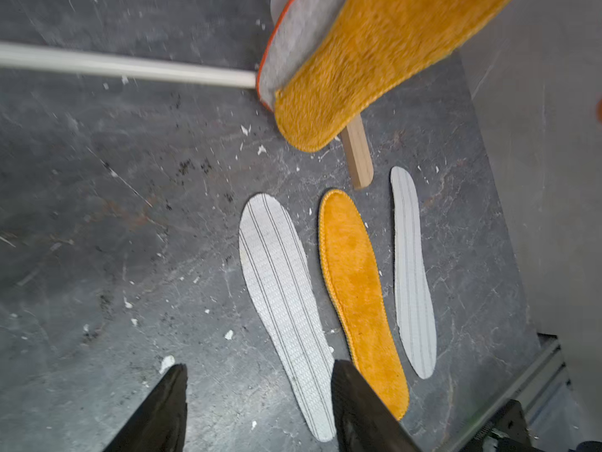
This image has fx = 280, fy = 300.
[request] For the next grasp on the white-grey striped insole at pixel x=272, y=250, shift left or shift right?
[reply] right
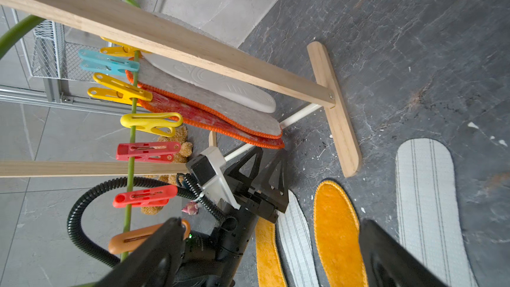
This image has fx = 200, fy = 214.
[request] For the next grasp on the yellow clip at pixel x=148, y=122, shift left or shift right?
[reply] left
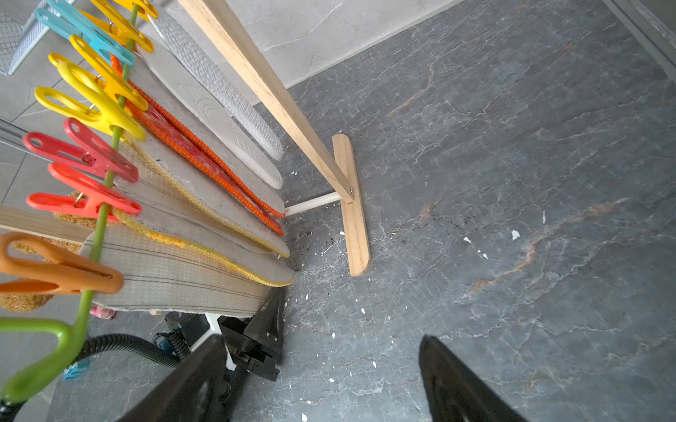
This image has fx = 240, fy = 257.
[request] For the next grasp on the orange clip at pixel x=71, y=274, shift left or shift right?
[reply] left
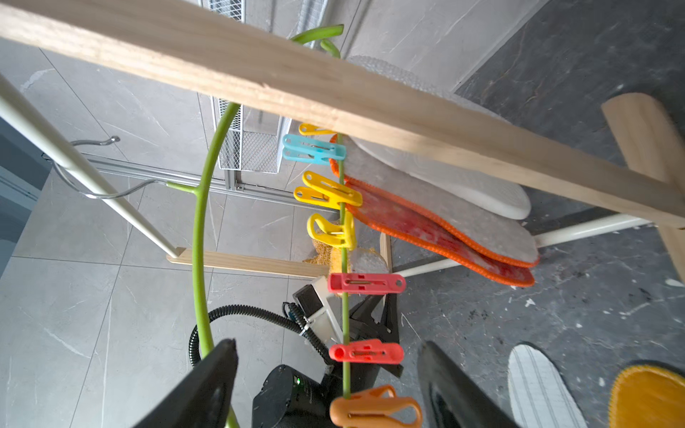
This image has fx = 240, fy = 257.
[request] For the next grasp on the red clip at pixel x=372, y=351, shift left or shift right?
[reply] right
